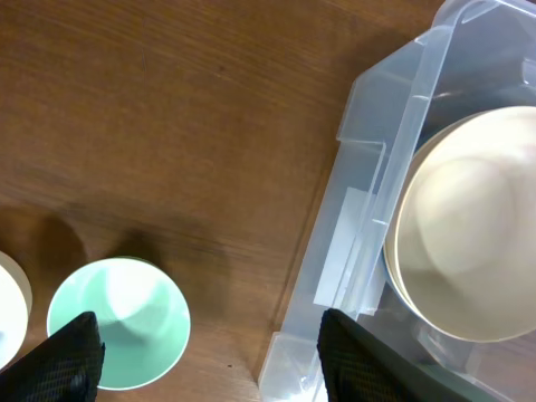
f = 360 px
Question: How far off are the gripper fingertips from the container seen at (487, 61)? Answer in metres.
Answer: Around 0.319 meters.

Question: Does the end effector have to travel left to line up with the mint cup? (Y/N)
Answer: Y.

Question: How far is the mint cup beyond where the jaws currently end, along the gripper axis? Answer in metres.
Answer: Around 0.208 meters.

Question: Left or right: where is the white bowl seen at (479, 235) relative to the jaws?
Answer: Right.

Question: Would the hand remain short of the white bowl seen at (479, 235) following a 0.1 meters forward move along its axis? (Y/N)
Answer: Y.

